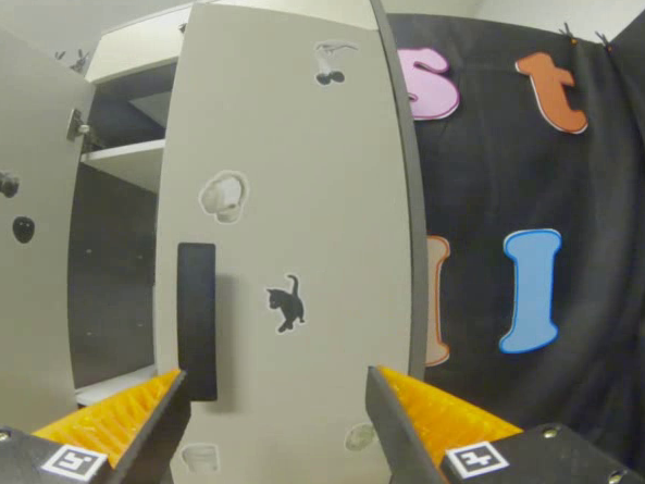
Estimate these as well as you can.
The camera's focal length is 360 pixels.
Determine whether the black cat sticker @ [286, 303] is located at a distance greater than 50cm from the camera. nope
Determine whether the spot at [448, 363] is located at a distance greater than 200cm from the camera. nope
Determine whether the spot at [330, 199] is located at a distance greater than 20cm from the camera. yep
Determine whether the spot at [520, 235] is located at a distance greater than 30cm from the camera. yep
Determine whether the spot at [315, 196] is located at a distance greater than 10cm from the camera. yep
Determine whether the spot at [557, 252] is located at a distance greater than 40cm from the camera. yep
